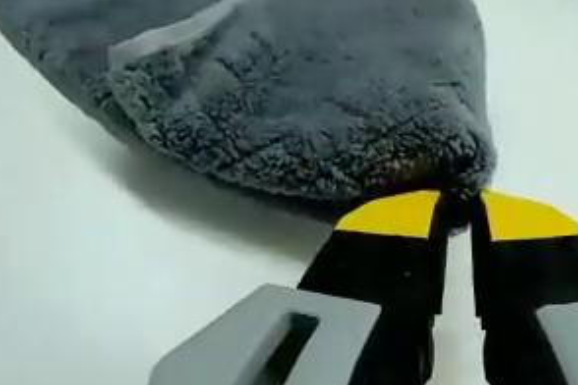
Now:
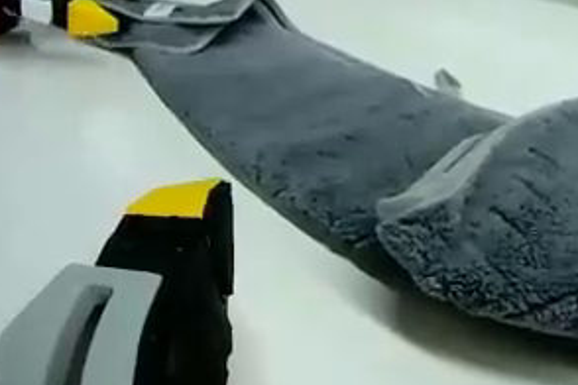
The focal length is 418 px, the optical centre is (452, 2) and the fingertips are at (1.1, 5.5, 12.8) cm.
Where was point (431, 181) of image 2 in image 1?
[163, 31]
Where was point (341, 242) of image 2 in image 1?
[90, 101]
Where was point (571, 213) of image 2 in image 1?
[293, 65]
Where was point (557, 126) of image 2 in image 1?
out of view
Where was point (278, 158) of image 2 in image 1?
[46, 19]
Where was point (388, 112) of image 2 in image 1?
out of view
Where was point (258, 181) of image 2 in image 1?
[27, 44]
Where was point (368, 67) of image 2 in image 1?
out of view
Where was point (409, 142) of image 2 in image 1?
[170, 9]
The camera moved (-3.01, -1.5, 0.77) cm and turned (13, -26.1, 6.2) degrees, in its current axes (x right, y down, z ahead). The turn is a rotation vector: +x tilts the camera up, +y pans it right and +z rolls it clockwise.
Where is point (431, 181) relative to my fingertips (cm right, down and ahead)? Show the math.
Same point in image 1: (163, 31)
Lens distortion: too large to triangulate
Estimated depth ≈ 15.8 cm
Right of the camera ≈ -0.9 cm
Down from the camera ≈ 7.2 cm
From the fingertips = (right, down, depth) - fingertips = (-0.9, 7.2, 15.8) - (1.1, 5.5, 12.8) = (-2.0, 1.7, 3.0) cm
Is that point where the fingertips would close? no
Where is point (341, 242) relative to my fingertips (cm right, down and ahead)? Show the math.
Same point in image 1: (90, 101)
Lens distortion: too large to triangulate
Estimated depth ≈ 14.2 cm
Right of the camera ≈ -4.4 cm
Down from the camera ≈ 9.6 cm
From the fingertips = (right, down, depth) - fingertips = (-4.4, 9.6, 14.2) - (1.1, 5.5, 12.8) = (-5.5, 4.1, 1.4) cm
Is that point where the fingertips would close? no
